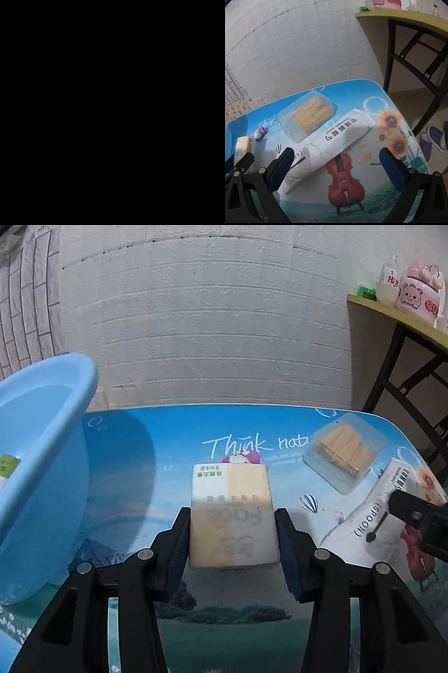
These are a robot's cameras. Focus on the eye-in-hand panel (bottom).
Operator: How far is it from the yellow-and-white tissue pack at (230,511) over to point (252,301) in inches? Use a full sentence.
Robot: The yellow-and-white tissue pack at (230,511) and point (252,301) are 23.7 inches apart.
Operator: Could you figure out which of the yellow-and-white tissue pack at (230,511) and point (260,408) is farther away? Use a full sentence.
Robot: Between the yellow-and-white tissue pack at (230,511) and point (260,408), the more distant from the lens is point (260,408).
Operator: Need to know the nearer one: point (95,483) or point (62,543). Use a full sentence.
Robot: Point (95,483) and point (62,543) differ in depth, and the closer of them is point (62,543).
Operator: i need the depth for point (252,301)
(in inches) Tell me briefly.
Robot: The distance from the camera to point (252,301) is 19.7 inches.
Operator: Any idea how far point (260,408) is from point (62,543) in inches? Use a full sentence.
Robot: In the real scene, point (260,408) and point (62,543) are separated by 9.7 inches, point to point.
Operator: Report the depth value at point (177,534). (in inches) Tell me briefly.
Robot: From the lens, point (177,534) is about 3.6 inches away.
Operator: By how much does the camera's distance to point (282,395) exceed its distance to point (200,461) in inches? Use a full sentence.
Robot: Point (282,395) is farther from the camera than point (200,461) by 21.3 inches.
